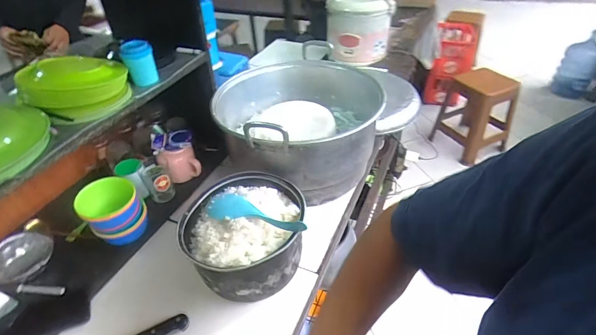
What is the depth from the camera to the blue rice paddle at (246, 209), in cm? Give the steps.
Opposite edges: (206, 207), (305, 224)
Real size parallel to the image plane ≈ 18.1 cm
Apparent size = √((305 − 206)² + (224 − 207)²) = 100 px
Focal length ≈ 340 px
Distance from the camera = focal length × real size / apparent size = 340 × 18.1 / 100 = 61.5 cm
